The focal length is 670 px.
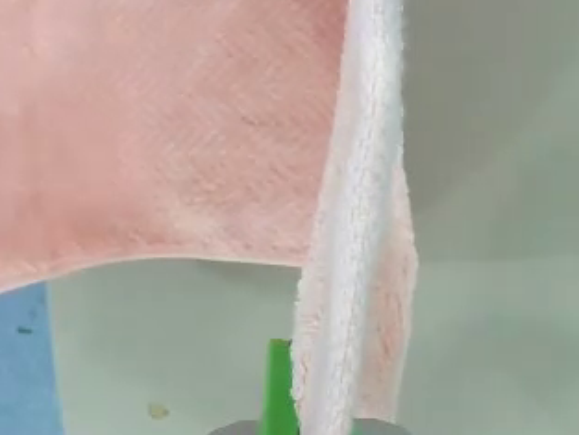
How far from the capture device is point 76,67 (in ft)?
1.573

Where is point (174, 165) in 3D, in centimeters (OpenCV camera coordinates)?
(-8.6, -3.8, 49.4)

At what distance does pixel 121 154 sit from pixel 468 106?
25.7 cm

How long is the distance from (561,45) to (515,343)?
0.730ft

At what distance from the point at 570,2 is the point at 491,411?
315 mm

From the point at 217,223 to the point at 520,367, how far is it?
25.6 cm

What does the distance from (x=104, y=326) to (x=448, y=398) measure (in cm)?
29.4

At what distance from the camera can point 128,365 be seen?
1.851 feet

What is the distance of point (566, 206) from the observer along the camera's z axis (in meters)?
0.453

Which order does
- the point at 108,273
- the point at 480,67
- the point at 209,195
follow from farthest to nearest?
the point at 108,273 → the point at 209,195 → the point at 480,67

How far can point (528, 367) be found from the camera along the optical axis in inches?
19.09

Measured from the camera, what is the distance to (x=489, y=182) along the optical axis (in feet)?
1.518

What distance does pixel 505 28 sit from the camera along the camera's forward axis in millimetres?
437

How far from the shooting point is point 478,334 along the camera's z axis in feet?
1.601

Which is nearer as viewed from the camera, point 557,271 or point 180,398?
point 557,271

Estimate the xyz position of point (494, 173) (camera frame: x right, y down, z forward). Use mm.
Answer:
(145, -31, 460)

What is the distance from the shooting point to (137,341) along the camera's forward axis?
21.91 inches

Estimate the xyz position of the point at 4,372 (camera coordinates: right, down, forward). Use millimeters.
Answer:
(-789, 431, 1713)

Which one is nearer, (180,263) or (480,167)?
(480,167)

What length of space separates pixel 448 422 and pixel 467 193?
186 millimetres

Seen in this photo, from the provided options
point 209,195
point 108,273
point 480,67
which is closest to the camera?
point 480,67

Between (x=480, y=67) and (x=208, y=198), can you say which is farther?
(x=208, y=198)

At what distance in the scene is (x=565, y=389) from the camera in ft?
1.579
